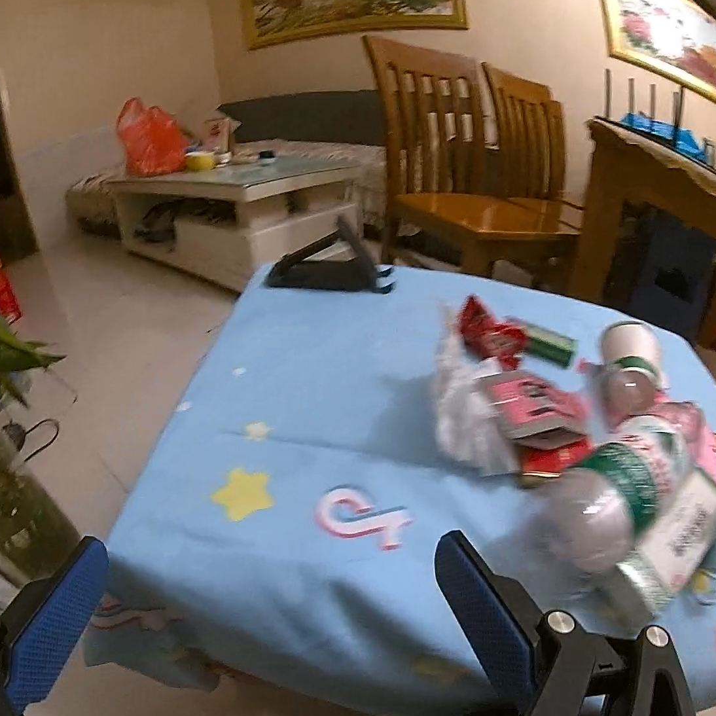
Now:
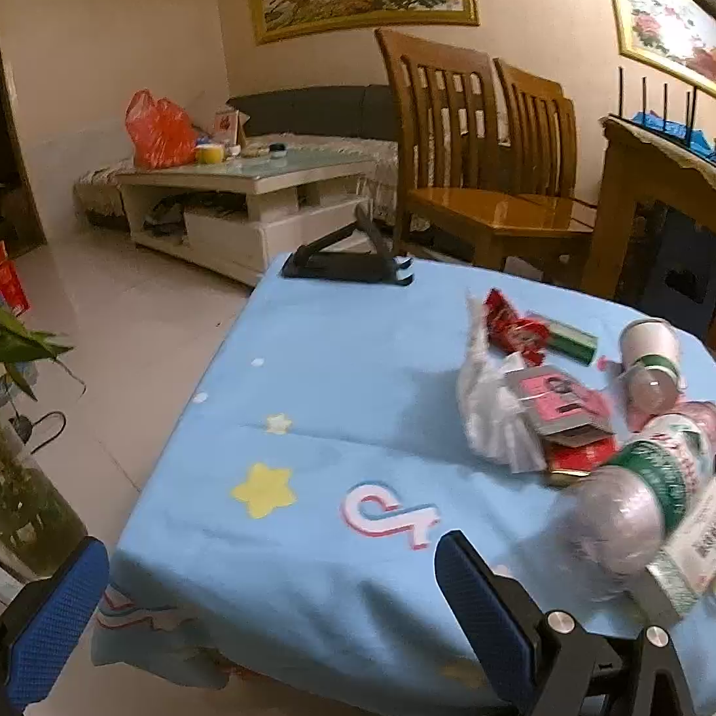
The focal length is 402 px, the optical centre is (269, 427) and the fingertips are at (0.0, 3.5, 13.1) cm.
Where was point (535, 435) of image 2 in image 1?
[506, 438]
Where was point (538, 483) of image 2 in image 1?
[510, 485]
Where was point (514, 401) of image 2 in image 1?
[485, 406]
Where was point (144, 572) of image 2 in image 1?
[129, 573]
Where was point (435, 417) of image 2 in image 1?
[408, 422]
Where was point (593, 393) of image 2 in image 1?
[568, 396]
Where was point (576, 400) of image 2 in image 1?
[549, 404]
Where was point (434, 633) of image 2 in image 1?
[405, 630]
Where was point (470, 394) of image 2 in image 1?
[440, 399]
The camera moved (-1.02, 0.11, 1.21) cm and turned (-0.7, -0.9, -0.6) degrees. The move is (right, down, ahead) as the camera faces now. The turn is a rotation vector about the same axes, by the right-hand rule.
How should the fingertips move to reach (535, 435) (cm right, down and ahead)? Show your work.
Match in image 1: (506, 438)
Lens distortion: too large to triangulate
Estimated depth ~ 20.8 cm
Right of the camera ~ 16.4 cm
Down from the camera ~ 0.5 cm
Offset = (right, down, depth) - fingertips = (16.4, 0.5, 20.8) - (0.0, 3.5, 13.1) = (16.4, -3.0, 7.7) cm
Would closing now pinch that exact spot? no
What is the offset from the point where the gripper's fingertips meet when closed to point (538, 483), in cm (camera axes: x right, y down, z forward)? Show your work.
Match in image 1: (510, 485)
Lens distortion: too large to triangulate
Estimated depth ~ 21.2 cm
Right of the camera ~ 17.1 cm
Down from the camera ~ 3.6 cm
Offset = (right, down, depth) - fingertips = (17.1, 3.6, 21.2) - (0.0, 3.5, 13.1) = (17.1, 0.1, 8.1) cm
Would closing now pinch that exact spot? no
